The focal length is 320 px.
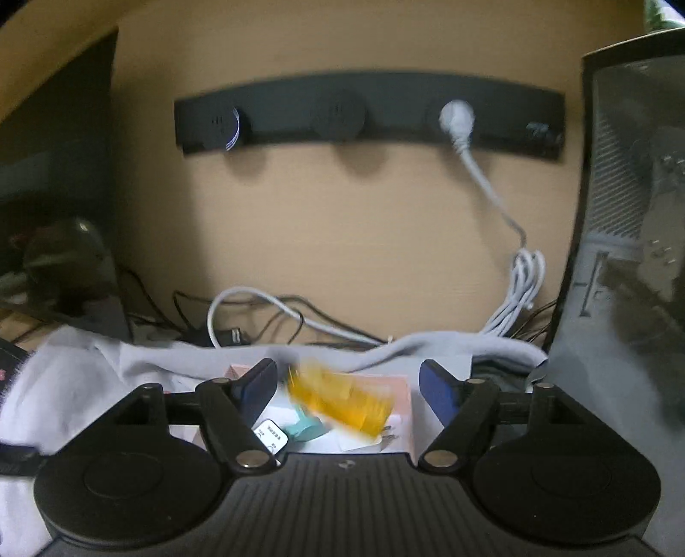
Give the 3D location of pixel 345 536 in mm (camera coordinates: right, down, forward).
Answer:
(0, 37, 39)

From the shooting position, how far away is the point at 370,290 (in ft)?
1.366

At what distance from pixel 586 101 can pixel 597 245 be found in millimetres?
146

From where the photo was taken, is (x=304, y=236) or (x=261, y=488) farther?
(x=304, y=236)

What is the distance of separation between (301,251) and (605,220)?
361 mm

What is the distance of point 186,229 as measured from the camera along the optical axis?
0.422 m

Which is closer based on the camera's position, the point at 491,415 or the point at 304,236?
the point at 491,415

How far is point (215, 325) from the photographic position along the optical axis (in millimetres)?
483

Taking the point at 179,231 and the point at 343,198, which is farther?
the point at 179,231

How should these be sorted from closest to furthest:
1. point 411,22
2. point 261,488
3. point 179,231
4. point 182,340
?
point 261,488 < point 411,22 < point 179,231 < point 182,340

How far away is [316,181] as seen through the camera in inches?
14.46

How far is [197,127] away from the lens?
341 millimetres

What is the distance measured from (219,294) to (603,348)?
486 millimetres

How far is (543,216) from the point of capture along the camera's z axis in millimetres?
333

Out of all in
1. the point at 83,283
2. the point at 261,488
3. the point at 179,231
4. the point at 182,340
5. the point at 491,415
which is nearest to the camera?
the point at 261,488

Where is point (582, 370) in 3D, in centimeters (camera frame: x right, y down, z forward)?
(24.6, 8.2, 26.2)

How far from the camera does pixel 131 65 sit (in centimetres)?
31.9

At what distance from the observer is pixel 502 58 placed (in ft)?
0.852

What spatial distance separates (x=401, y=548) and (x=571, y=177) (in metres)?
0.418

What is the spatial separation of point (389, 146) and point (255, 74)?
190mm

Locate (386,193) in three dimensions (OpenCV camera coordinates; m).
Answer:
(0.046, -0.114, 0.360)

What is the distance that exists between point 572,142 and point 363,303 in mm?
345

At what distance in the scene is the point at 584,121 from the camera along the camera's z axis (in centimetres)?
21.3
